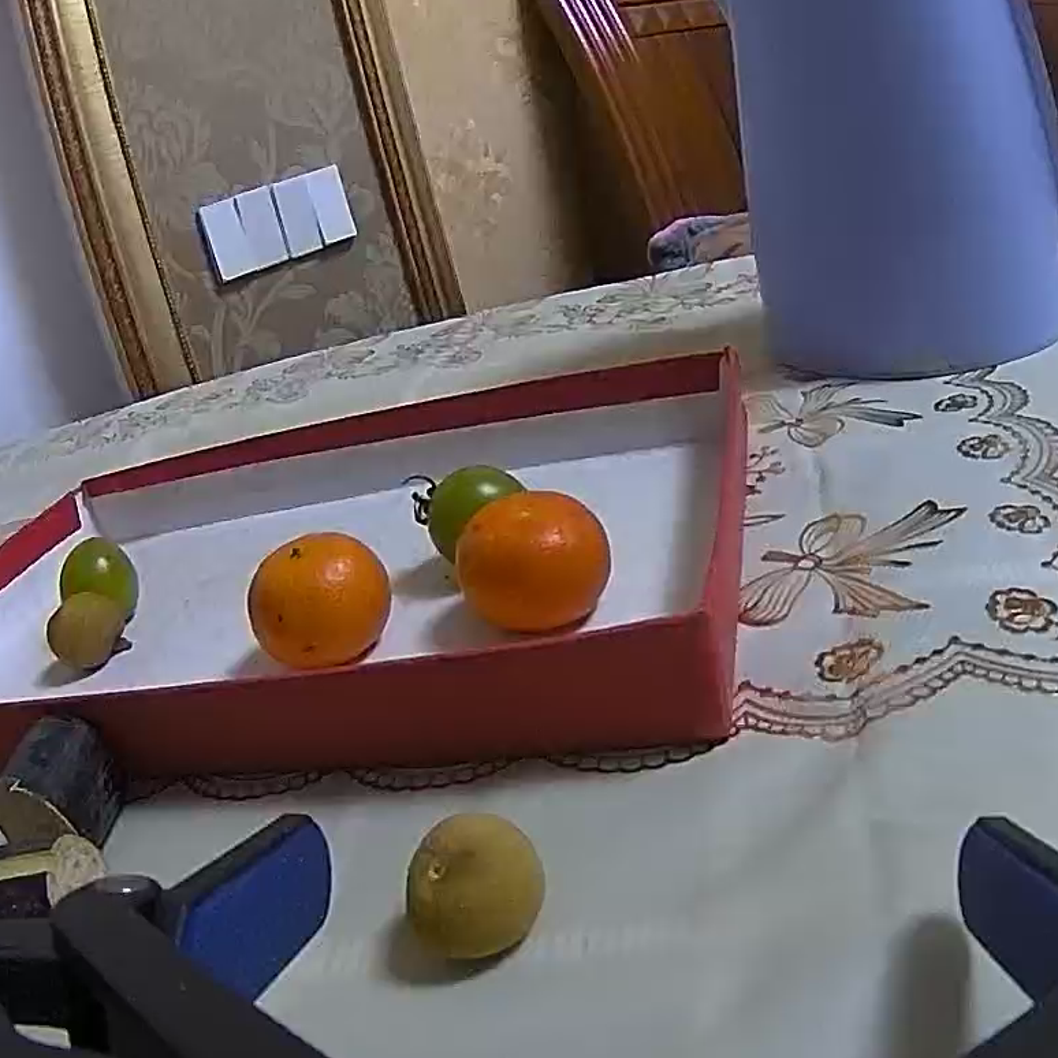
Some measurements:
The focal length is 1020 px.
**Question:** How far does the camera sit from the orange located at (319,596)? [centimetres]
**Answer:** Approximately 27.7 cm

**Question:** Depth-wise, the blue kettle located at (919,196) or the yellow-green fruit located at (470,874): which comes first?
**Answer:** The yellow-green fruit

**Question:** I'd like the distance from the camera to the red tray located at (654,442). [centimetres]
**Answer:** Approximately 38.7 cm

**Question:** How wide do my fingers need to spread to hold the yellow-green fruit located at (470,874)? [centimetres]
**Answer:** Approximately 2.6 cm

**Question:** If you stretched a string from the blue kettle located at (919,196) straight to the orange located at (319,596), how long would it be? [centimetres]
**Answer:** Approximately 28.4 cm

